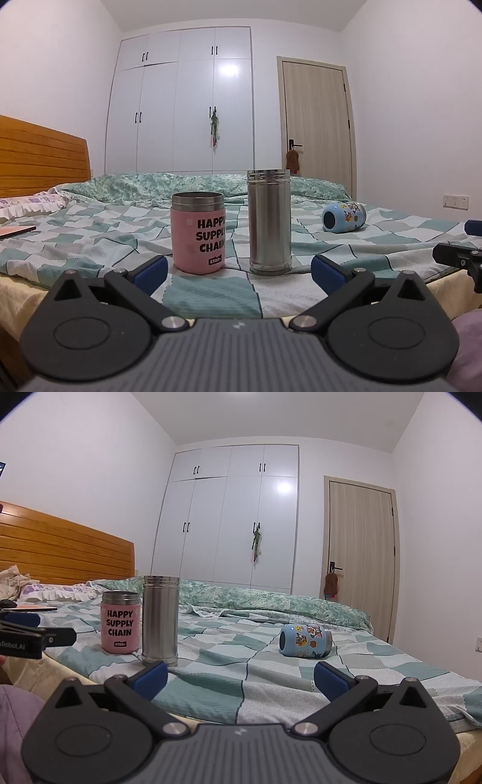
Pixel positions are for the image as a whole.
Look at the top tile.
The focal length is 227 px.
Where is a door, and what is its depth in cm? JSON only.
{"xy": [315, 120], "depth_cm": 232.8}
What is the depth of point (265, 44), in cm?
222.4
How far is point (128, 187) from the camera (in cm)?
116.8
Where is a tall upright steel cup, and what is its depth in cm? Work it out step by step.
Location: (269, 222)
Edges: (249, 222), (290, 222)
Apparent size = 290 − 249 = 41 px
Real size ≈ 5.8 cm
Depth = focal length × real size ÷ apparent size = 227 × 5.8 ÷ 41 = 32.1 cm
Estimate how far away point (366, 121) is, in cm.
212.4
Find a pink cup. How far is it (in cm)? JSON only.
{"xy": [199, 232], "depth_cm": 29.2}
